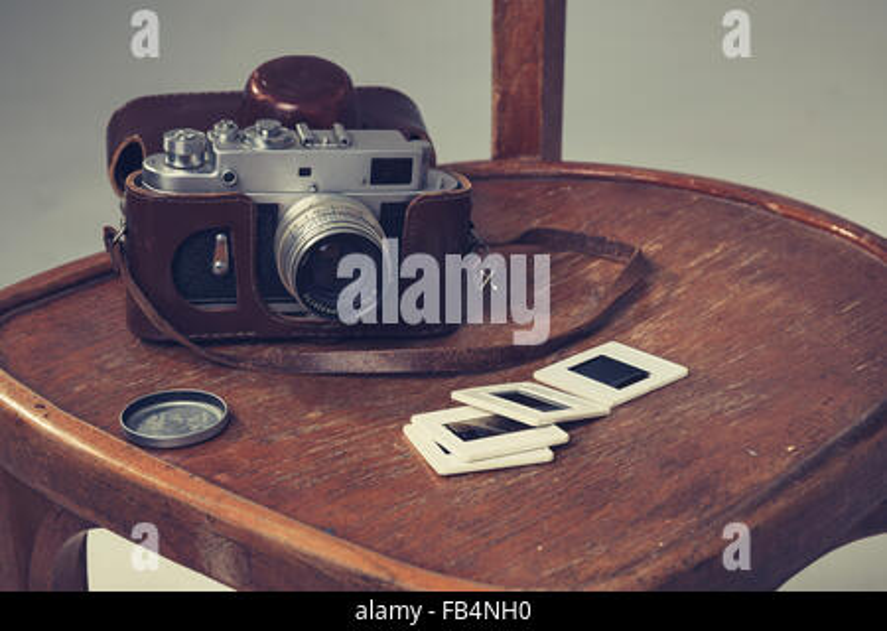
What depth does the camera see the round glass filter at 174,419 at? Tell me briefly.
783 mm from the camera.
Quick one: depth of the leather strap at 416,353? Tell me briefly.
Close to 828 mm.
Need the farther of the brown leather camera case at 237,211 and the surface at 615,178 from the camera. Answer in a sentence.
I'd go with the surface at 615,178.
